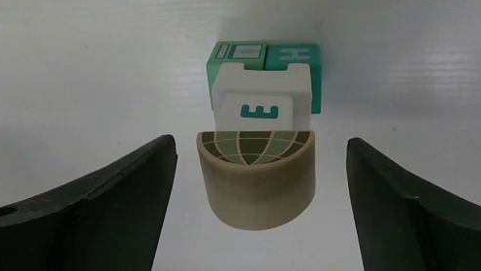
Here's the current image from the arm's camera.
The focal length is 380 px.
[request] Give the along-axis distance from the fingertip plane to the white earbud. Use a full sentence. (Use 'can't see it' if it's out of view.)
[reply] can't see it
[request] Report the distance the white lettered block lies ahead of the fingertips along the gripper's heading. Use a full sentence. (Use 'can't see it' if it's out of view.)
[reply] Along where the gripper points, the separation between its tips and the white lettered block is 0.017m.
